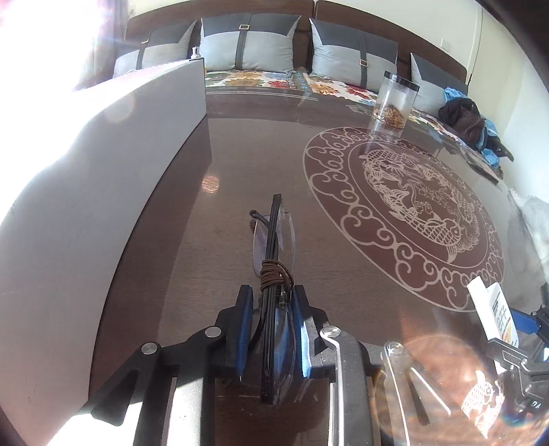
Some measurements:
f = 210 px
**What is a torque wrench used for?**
It is used to tighten a bolt or nut to a specific torque.

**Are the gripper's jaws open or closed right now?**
The jaws are open, with a gap between the two fingers.

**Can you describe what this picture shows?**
A gripper reaches toward a pair of folded glasses with a brown cord wrapped around them on a glossy brown table, with a round decorative pattern, a clear jar and grey cushions farther back.

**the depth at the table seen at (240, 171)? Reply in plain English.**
I'd estimate 20.4 centimetres.

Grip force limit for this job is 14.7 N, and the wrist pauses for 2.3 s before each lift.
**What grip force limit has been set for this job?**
14.7 N

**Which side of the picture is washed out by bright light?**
The left side, especially toward the top, is washed out by bright light.

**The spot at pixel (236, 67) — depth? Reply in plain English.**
It's 83.1 centimetres away.

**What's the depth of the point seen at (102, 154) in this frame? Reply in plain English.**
Around 9.7 centimetres.

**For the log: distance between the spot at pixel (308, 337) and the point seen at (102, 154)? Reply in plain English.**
Looks like 15.6 centimetres.

